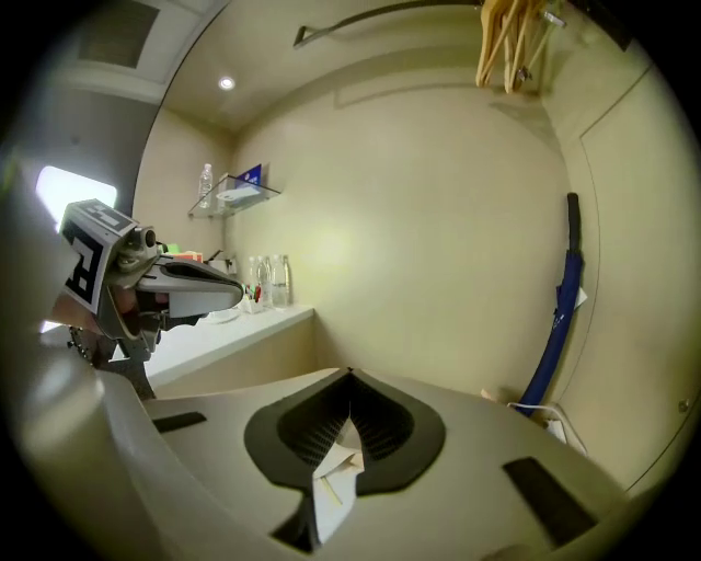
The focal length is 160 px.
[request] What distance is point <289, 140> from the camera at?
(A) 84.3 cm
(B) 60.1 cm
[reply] B
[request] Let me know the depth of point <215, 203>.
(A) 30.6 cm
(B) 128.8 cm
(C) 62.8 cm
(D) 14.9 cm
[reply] C
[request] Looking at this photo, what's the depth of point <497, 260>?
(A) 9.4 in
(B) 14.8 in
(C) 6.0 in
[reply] B
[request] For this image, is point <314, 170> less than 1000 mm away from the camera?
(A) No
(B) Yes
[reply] B
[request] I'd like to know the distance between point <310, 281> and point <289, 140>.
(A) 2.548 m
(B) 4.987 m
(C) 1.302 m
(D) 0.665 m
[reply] D
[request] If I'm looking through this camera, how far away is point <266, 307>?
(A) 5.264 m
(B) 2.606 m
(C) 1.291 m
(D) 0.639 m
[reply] D
